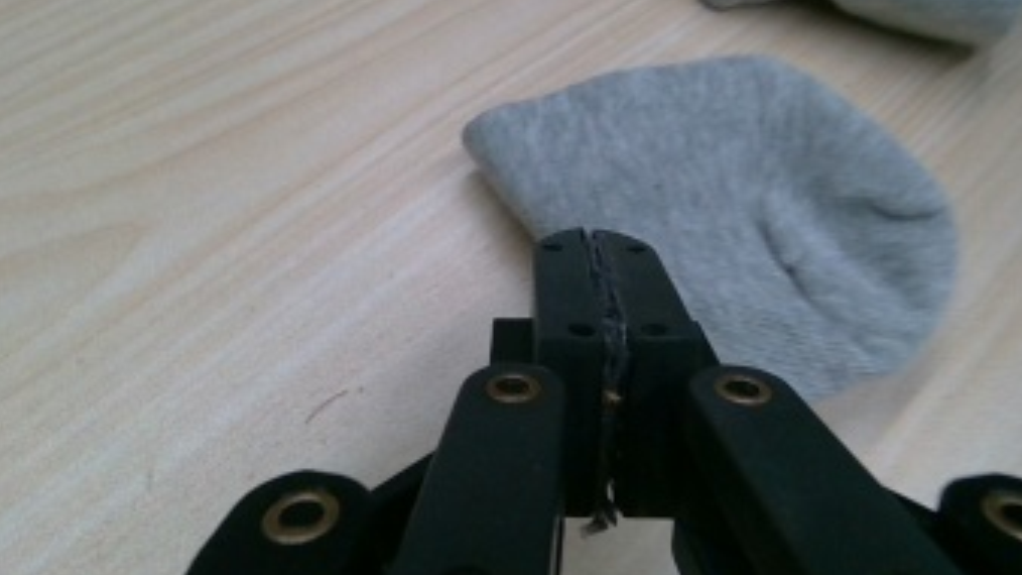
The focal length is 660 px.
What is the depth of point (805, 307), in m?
0.128
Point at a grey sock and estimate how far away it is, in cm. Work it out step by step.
Position in the image: (709, 155)
Opposite edges: (569, 88), (933, 327)
Size in the image = √((933 - 569)² + (327 - 88)²) = 435 px
Actual size ≈ 8.9 cm
Depth = focal length × actual size / size in the image = 660 × 8.9 / 435 = 13.5 cm
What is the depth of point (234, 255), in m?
0.140
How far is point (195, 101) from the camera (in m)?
0.161
